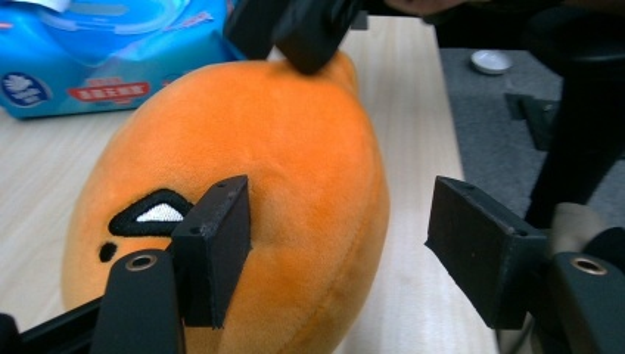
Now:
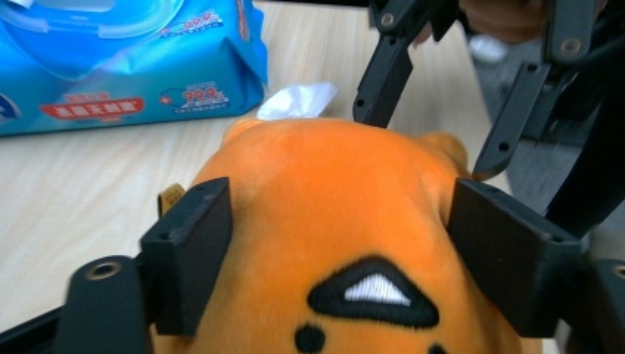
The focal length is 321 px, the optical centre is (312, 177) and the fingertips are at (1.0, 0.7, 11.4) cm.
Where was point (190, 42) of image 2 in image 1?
[186, 34]
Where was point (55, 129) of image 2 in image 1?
[78, 111]
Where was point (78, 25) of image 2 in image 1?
[99, 25]
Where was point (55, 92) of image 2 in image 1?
[79, 77]
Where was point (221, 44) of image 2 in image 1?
[211, 36]
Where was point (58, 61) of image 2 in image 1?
[82, 52]
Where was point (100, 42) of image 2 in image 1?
[116, 37]
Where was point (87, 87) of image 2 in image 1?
[105, 73]
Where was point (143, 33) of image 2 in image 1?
[150, 30]
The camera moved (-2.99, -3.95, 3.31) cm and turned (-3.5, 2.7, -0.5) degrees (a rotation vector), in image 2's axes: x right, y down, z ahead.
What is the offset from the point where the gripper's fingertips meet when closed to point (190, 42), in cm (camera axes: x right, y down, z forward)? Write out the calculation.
In image 1: (186, 34)
Lens distortion: small
With the camera's turn undone = (186, 34) rotated by (3.5, -2.7, 0.5) degrees = (165, 5)
Shift in y = 5 - 42 = -37 px
Pixels from centre = 5 - 177 = -172 px
Depth = (focal length * move down - pixels from centre * move ahead) / shift = (321 * (-3.95) - (-172) * 3.31) / (-37) = (-1267.95 - (-569.32)) / (-37) = -698.63 / (-37) = 18.9 cm
Right of the camera = (x - centre x) * depth / focal length = (190 - 312) * 18.9 / 321 = -7.2 cm
Down from the camera = (y - centre y) * depth / focal length = (42 - 177) * 18.9 / 321 = -7.9 cm
Offset = (right, down, depth) - fingertips = (-7.2, -7.9, 18.9) - (1.0, 0.7, 11.4) = (-8.2, -8.6, 7.5) cm
Is that point where the fingertips would close? no
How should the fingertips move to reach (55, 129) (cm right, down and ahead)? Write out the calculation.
In image 1: (78, 111)
Lens distortion: small
With the camera's turn undone = (78, 111) rotated by (3.5, -2.7, 0.5) degrees = (51, 85)
Shift in y = 85 - 129 = -44 px
Pixels from centre = 85 - 177 = -92 px
Depth = (focal length * move down - pixels from centre * move ahead) / shift = (321 * (-3.95) - (-92) * 3.31) / (-44) = (-1267.95 - (-304.52)) / (-44) = -963.43 / (-44) = 21.9 cm
Right of the camera: about -17.8 cm
Down from the camera: about -3.3 cm
Offset = (right, down, depth) - fingertips = (-17.8, -3.3, 21.9) - (1.0, 0.7, 11.4) = (-18.8, -4.0, 10.5) cm
Is that point where the fingertips would close? no
